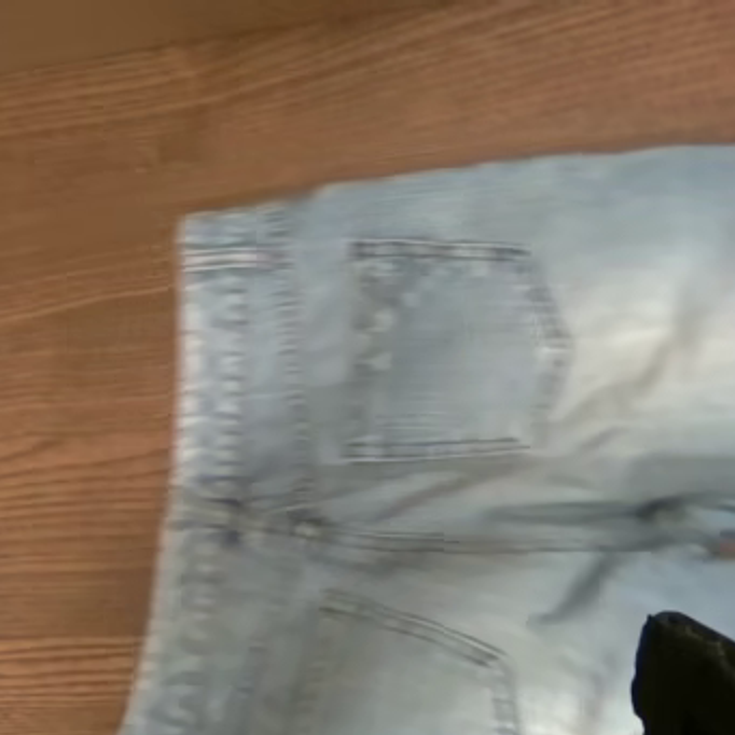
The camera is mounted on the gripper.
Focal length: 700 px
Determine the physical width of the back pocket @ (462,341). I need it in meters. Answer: Approximately 0.123 meters.
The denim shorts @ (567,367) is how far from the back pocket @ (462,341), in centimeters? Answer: About 6.2 centimeters, straight-line.
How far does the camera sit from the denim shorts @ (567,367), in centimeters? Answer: Depth: 40.5 centimeters.
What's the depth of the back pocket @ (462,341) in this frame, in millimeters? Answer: The camera is 415 millimeters from the back pocket @ (462,341).
